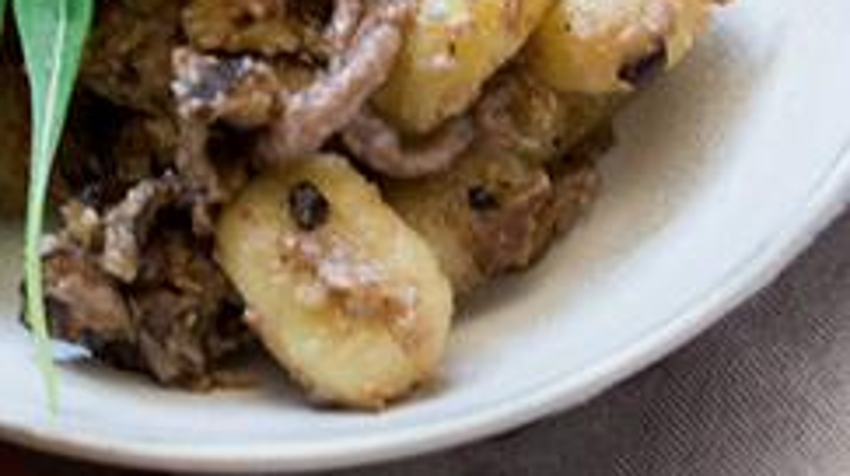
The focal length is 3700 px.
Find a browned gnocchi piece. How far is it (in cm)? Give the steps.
Position in the image: (337, 281)
Edge pixels: (257, 180), (418, 386)
Apparent size = √((418 - 257)² + (386 - 180)²) = 261 px
Physical size ≈ 3.2 cm
Distance from the camera = focal length × physical size / apparent size = 3700 × 3.2 / 261 = 45.4 cm
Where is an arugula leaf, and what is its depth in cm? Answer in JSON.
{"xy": [47, 85], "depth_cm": 46.0}
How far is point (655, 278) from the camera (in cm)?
47.0
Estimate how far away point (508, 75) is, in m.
0.476
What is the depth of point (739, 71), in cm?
48.9
